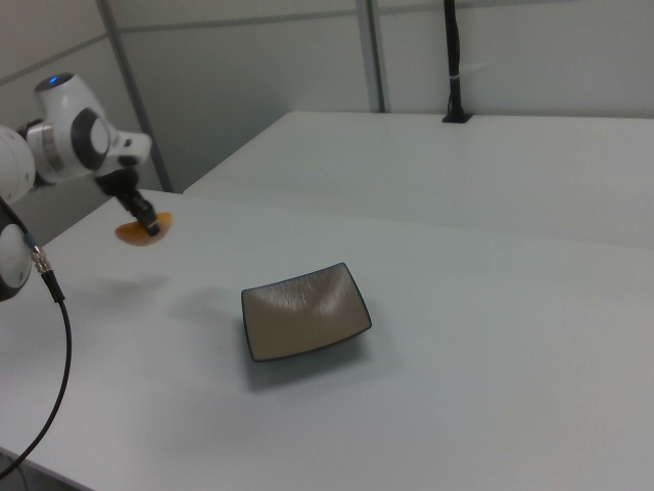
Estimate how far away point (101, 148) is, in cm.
101.0
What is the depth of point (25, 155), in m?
0.78
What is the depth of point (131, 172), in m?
1.15
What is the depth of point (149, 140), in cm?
113.5
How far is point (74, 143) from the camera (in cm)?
96.5
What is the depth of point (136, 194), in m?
1.17
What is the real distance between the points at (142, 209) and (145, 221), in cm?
3.5
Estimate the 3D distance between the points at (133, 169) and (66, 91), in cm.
20.1
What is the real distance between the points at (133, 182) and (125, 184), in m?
0.02
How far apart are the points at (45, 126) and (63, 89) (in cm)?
6.8
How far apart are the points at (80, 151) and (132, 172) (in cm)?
18.4
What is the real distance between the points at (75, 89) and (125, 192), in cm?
21.6
